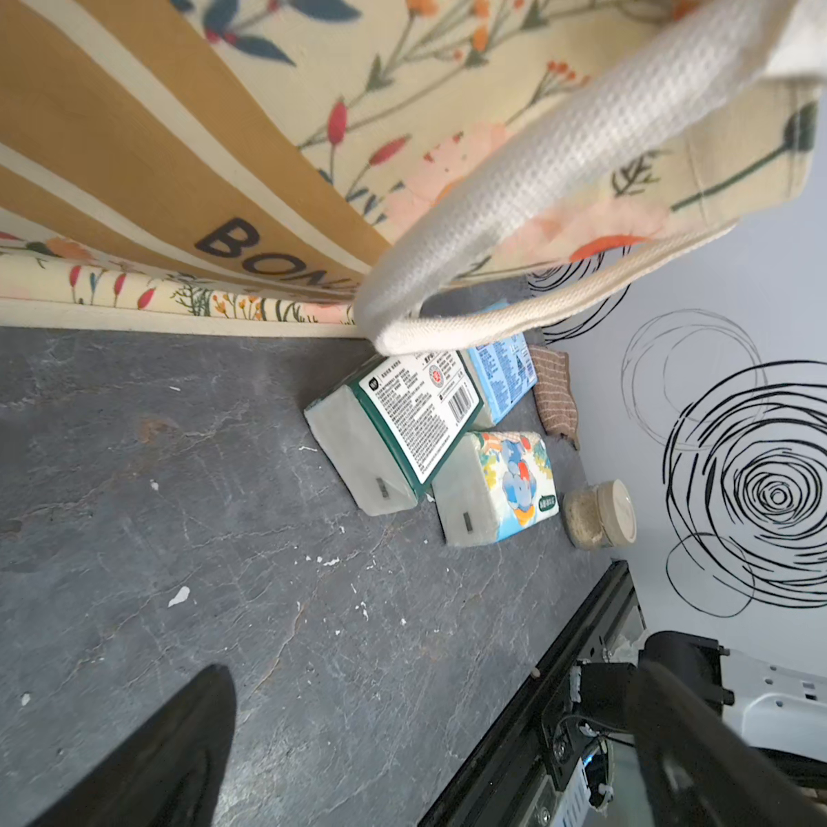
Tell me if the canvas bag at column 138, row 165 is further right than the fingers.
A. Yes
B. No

B.

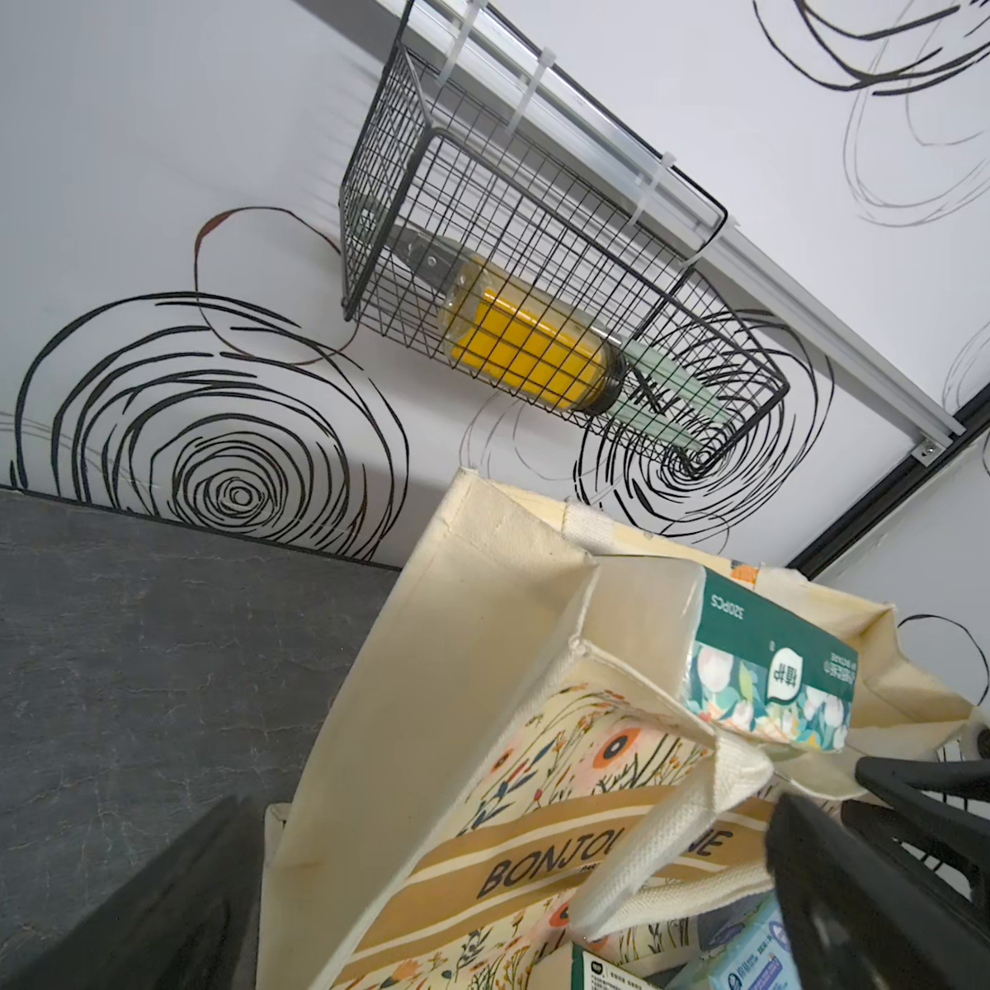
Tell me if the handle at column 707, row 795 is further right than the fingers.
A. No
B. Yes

B.

